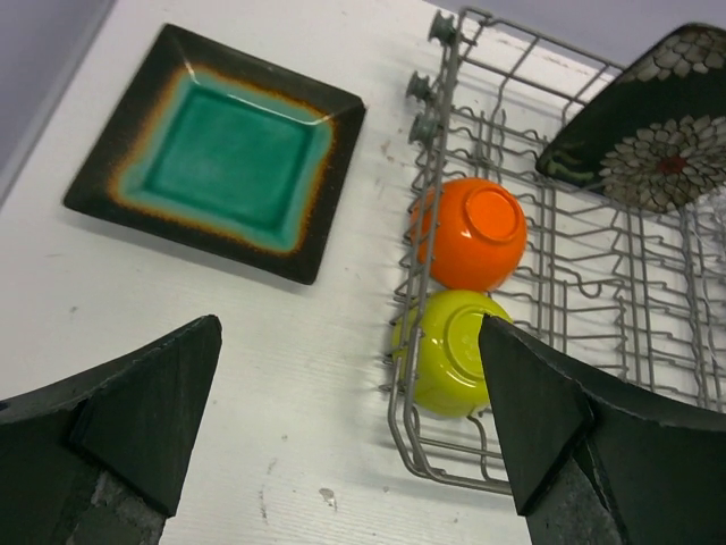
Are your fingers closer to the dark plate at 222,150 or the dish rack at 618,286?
dark plate

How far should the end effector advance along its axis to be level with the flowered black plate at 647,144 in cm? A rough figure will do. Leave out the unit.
31

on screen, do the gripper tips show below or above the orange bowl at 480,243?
below

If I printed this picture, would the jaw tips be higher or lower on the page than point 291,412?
higher

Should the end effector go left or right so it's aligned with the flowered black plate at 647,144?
right

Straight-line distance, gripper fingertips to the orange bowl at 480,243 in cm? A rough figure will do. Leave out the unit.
26

